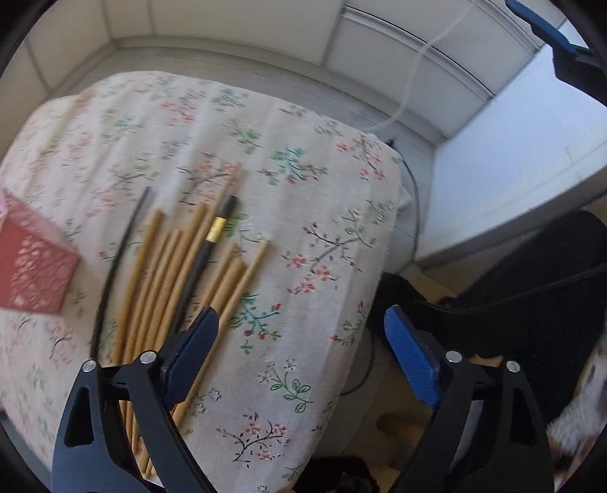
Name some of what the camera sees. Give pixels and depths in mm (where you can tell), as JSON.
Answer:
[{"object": "gold band", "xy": [216, 228]}, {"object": "cream floral-print cloth", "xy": [304, 212], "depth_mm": 179}, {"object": "thin black stick", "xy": [115, 262], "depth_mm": 138}]

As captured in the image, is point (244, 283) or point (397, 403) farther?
point (397, 403)

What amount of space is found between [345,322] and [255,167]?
141 mm

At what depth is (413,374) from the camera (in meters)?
0.07

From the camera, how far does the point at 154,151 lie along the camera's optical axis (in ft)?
0.56

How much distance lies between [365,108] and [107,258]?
0.75m

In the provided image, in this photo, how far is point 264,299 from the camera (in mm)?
155

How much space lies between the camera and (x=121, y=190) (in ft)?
0.50

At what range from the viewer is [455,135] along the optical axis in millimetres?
519

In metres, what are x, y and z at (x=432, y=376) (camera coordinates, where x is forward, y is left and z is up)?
(0.061, -0.043, -0.043)

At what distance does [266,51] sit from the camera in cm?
54.4

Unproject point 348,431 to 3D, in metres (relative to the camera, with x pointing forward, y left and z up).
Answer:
(0.362, -0.090, -0.374)

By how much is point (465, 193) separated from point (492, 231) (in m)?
0.14

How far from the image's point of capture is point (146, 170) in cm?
16.3

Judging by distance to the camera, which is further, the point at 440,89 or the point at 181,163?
the point at 440,89

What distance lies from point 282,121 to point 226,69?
647mm

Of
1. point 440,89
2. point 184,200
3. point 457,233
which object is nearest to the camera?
point 184,200

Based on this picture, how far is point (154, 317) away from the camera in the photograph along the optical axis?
133 millimetres
